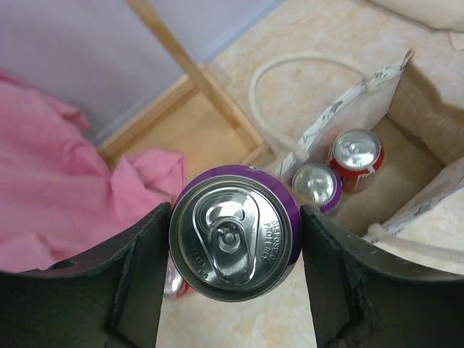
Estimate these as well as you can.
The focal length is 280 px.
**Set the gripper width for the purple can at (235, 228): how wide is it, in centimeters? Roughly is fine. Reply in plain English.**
From the image, the width of the purple can at (235, 228) is estimated at 6 cm.

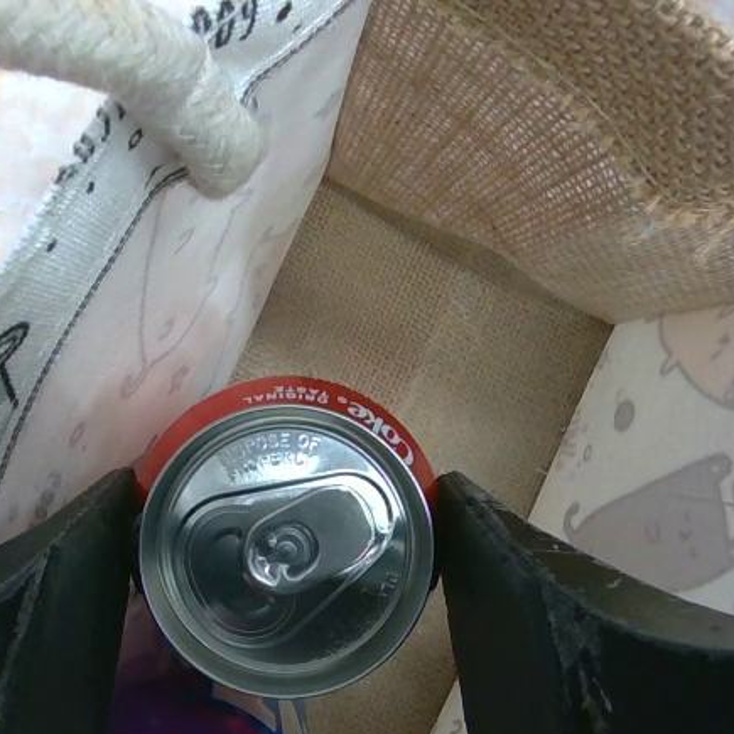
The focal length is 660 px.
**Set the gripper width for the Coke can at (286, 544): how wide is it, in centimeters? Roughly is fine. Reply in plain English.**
From the image, the width of the Coke can at (286, 544) is estimated at 5 cm.

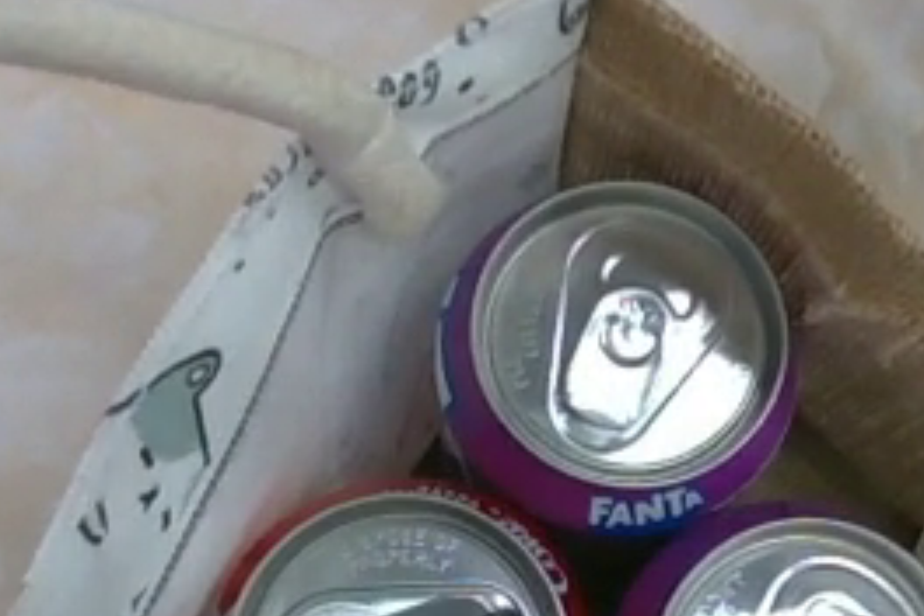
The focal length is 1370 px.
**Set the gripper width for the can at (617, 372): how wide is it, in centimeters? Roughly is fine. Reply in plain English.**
From the image, the width of the can at (617, 372) is estimated at 6 cm.

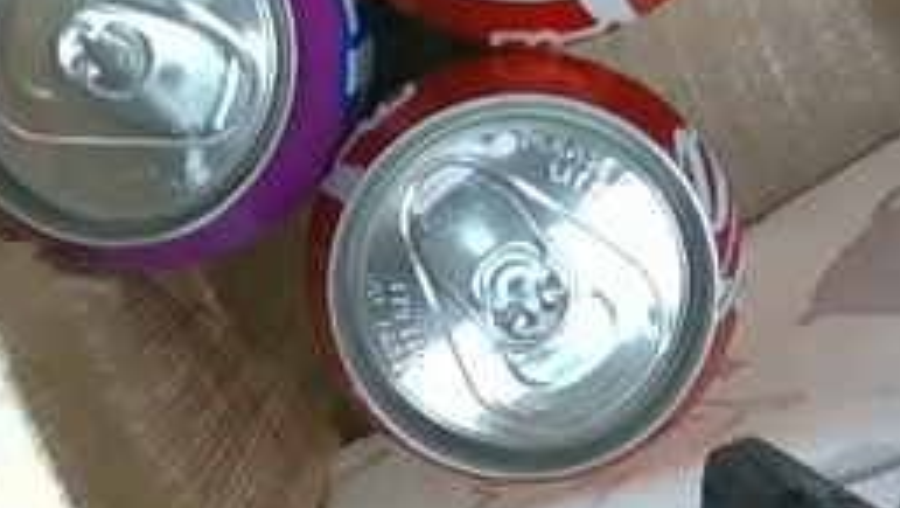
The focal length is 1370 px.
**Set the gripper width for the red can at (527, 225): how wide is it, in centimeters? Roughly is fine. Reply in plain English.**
From the image, the width of the red can at (527, 225) is estimated at 6 cm.

